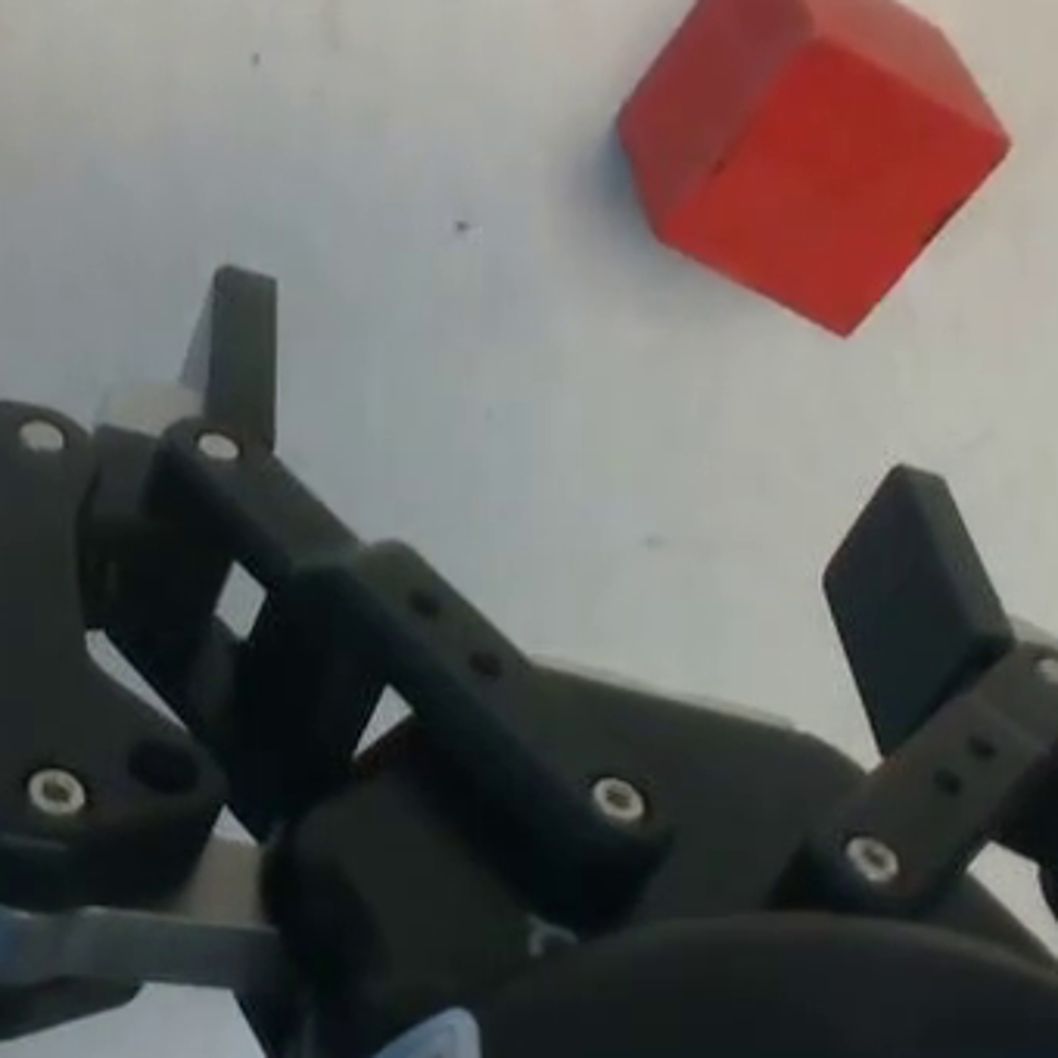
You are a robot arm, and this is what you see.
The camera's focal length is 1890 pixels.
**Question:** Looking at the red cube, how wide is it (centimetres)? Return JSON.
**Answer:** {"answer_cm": 6.8}

